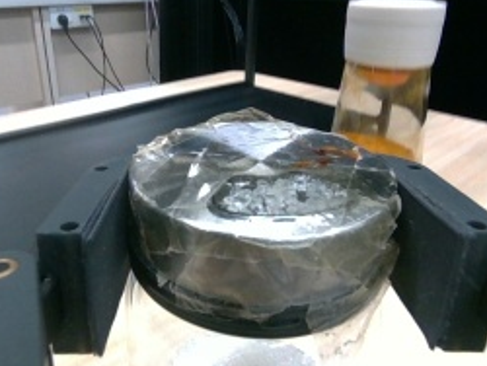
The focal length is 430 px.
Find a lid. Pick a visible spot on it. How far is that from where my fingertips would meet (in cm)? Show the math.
Where the fingertips would meet: pixel (255, 182), depth ≈ 11.4 cm
Lid: pixel (263, 211), depth ≈ 7.5 cm
Ahead = object depth − fingertip depth = 7.5 − 11.4 = -3.9 cm
Right of the fingertips ≈ -0.2 cm
Down from the fingertips ≈ 0.3 cm
Total distance = √(ahead² + right² + down²) = √((-3.9)² + (-0.2)² + 0.3²) = 3.9 cm
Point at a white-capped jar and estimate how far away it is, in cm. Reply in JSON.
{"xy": [390, 76], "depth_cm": 22.8}
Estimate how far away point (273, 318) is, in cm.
7.4
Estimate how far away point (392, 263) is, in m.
0.087
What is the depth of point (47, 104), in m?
1.588
